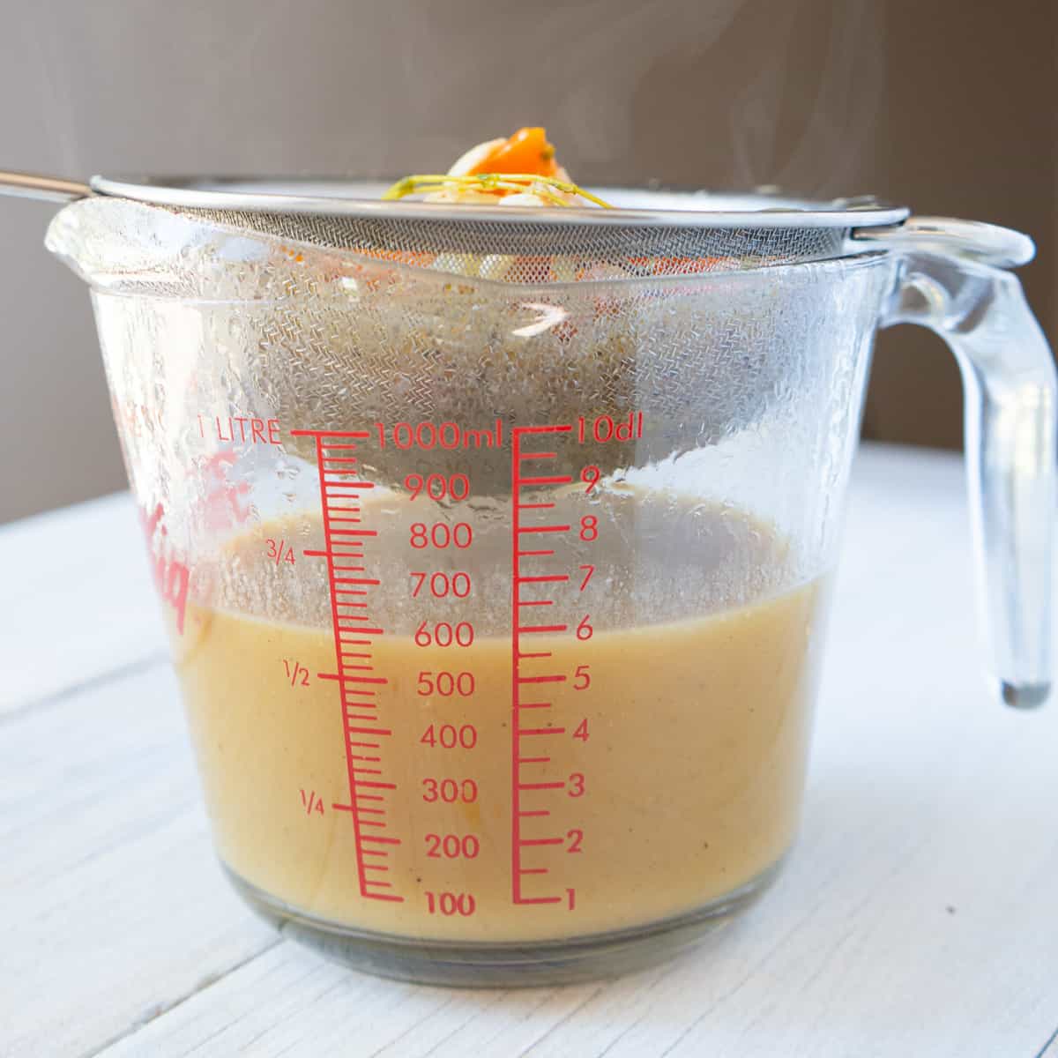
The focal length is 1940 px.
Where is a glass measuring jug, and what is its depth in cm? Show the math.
Pixel: (523, 541)
Edges: (175, 623), (1048, 423)
Size in the image = √((1048 − 175)² + (623 − 423)²) = 896 px
Real size ≈ 17.0 cm
Distance = focal length × real size ÷ size in the image = 1940 × 17.0 ÷ 896 = 36.8 cm
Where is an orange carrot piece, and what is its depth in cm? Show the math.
Pixel: (520, 155)
Edges: (470, 170), (554, 149)
Size in the image = √((554 − 470)² + (170 − 149)²) = 87 px
Real size ≈ 1.9 cm
Distance = focal length × real size ÷ size in the image = 1940 × 1.9 ÷ 87 = 42.4 cm
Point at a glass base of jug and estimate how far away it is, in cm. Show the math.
Pixel: (506, 953)
Edges: (256, 911), (768, 885)
Size in the image = √((768 − 256)² + (911 − 885)²) = 513 px
Real size ≈ 10.2 cm
Distance = focal length × real size ÷ size in the image = 1940 × 10.2 ÷ 513 = 38.6 cm
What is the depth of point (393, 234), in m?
0.343
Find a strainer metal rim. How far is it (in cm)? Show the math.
Pixel: (502, 213)
Edges: (89, 182), (908, 213)
Size in the image = √((908 − 89)² + (213 − 182)²) = 820 px
Real size ≈ 14.6 cm
Distance = focal length × real size ÷ size in the image = 1940 × 14.6 ÷ 820 = 34.5 cm
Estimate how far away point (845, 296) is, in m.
0.379
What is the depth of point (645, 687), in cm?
36.8
